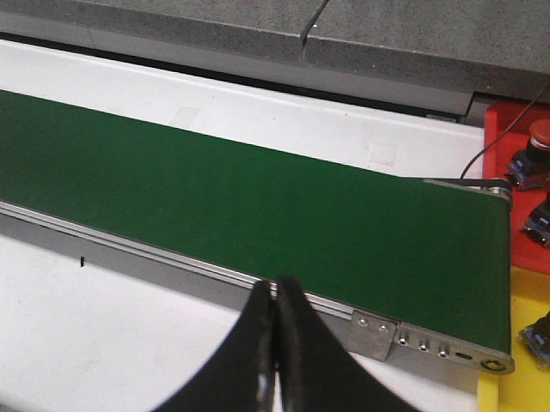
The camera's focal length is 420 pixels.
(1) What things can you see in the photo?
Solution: I can see a green conveyor belt with a metal frame, a white table, a red tray and a yellow tray holding dark objects, a thin cable, grey blocks or panels at the back, and a blurry dark gripper in front.
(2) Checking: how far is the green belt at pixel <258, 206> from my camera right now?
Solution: 15.4 inches
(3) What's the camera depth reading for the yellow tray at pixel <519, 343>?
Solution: 14.5 inches
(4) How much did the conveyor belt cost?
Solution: I can't tell what the conveyor belt cost from the photo.
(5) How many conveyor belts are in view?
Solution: There is one conveyor belt in view.
